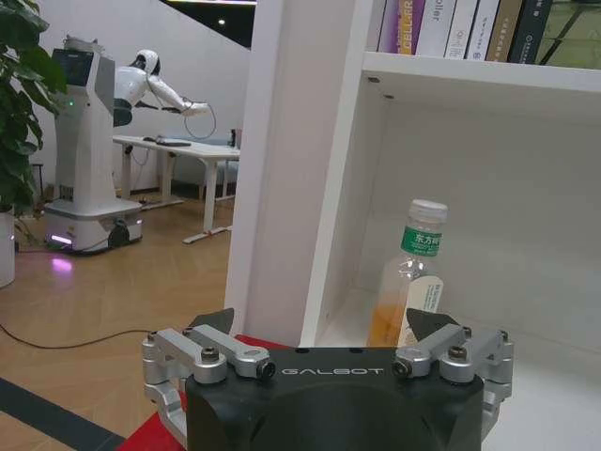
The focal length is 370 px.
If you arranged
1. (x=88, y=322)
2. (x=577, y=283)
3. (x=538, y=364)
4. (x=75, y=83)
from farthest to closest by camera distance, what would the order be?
(x=75, y=83) → (x=88, y=322) → (x=577, y=283) → (x=538, y=364)

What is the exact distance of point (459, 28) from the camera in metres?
0.386

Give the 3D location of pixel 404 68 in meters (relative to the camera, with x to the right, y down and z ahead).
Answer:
(0.101, -0.159, 0.362)

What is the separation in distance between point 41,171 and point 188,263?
1.773m

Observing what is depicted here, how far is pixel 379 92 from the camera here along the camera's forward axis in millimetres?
498

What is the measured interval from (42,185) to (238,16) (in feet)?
12.785

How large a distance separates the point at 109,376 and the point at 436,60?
1.580m

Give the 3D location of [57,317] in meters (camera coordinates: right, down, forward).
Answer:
(-1.172, 0.424, 1.754)

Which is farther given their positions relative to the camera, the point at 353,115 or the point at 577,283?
the point at 577,283

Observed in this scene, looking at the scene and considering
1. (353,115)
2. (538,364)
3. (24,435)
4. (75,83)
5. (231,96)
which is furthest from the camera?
(231,96)

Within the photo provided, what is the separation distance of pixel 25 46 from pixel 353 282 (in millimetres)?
1908

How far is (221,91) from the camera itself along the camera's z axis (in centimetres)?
520.4

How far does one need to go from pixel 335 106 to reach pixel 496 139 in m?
0.261

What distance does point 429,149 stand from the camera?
1.937 feet

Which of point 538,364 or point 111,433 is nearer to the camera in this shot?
point 538,364

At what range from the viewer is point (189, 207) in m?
4.089

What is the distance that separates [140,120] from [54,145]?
2.931 ft

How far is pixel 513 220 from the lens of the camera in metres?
0.569

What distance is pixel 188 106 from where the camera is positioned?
8.836 ft

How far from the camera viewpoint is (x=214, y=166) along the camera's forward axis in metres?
3.026

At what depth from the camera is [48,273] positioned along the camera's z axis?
7.031ft

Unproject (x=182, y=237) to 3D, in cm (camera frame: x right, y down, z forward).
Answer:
(-100.7, 7.0, 311.0)

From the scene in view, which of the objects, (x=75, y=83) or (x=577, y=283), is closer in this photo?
(x=577, y=283)
